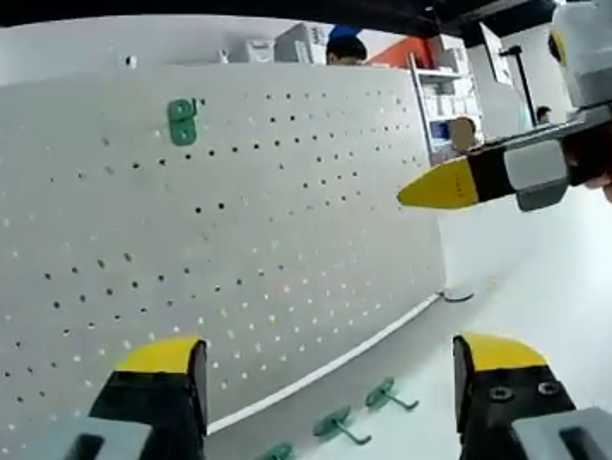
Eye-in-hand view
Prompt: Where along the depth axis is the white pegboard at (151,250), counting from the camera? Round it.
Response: Somewhere near 0.31 m.

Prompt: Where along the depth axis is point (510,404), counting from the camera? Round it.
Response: Somewhere near 0.07 m.

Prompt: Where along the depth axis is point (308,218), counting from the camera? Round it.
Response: Somewhere near 0.41 m.

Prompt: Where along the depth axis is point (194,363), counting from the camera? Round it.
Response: Somewhere near 0.10 m.

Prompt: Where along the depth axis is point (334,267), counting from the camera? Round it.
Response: Somewhere near 0.43 m.

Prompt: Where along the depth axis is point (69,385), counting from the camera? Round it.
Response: Somewhere near 0.26 m.

